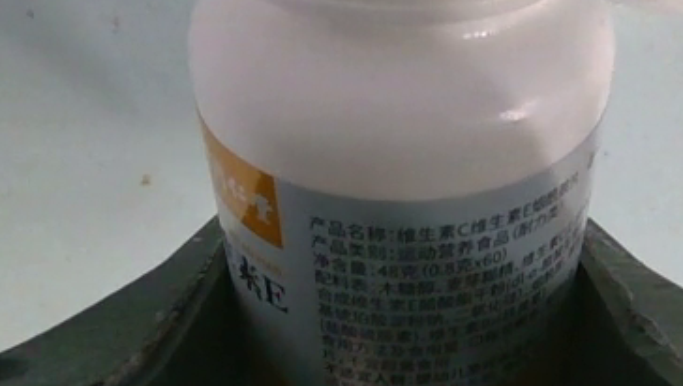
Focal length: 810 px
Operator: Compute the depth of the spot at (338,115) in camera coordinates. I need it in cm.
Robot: Approximately 7.8 centimeters.
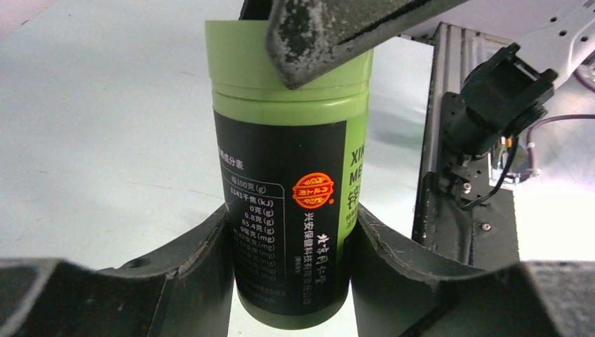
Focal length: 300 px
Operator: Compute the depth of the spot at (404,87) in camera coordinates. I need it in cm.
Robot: Approximately 51.5 centimeters.
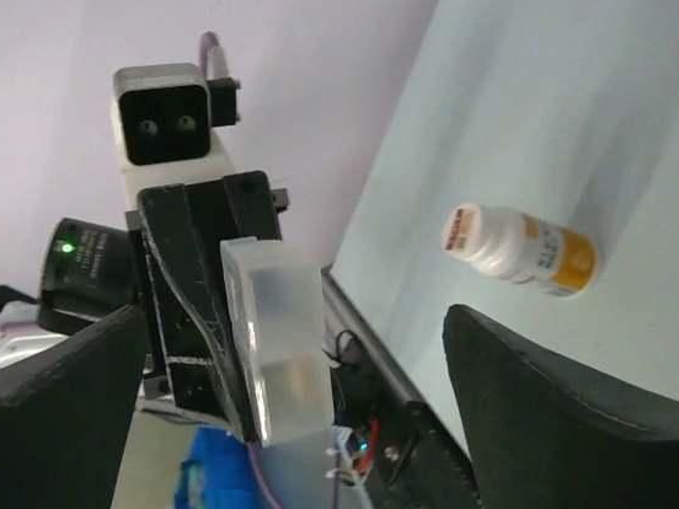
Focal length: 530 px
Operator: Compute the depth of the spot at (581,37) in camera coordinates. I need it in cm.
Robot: Approximately 47.1 centimeters.
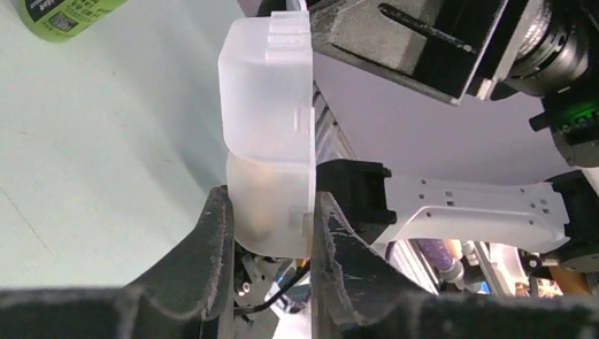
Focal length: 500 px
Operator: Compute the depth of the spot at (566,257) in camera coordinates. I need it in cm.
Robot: Approximately 50.1 centimeters.
